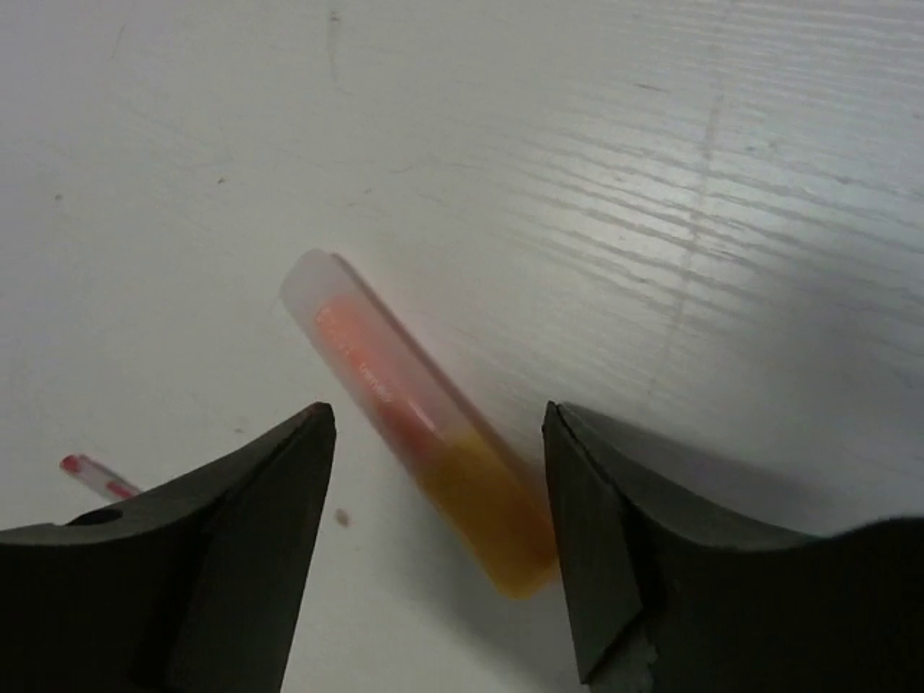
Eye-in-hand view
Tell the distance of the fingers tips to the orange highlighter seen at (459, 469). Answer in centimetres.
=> The orange highlighter seen at (459, 469) lies roughly 1.6 centimetres from the fingertips.
